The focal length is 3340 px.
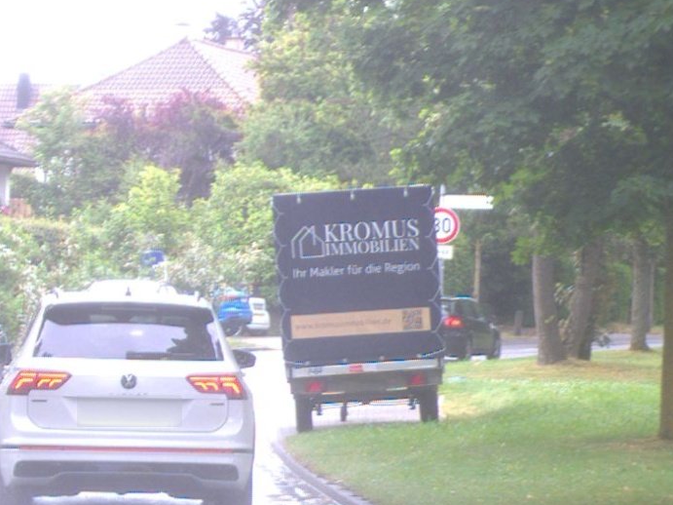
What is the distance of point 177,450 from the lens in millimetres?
22295

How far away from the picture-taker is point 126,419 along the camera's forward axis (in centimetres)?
2236

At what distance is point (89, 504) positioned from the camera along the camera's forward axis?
22.2 meters

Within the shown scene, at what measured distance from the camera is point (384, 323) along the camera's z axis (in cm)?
3811

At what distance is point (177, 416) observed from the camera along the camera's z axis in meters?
22.3

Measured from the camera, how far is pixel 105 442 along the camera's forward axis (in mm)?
22300

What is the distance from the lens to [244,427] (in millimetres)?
22407

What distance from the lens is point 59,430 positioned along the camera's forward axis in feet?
73.3
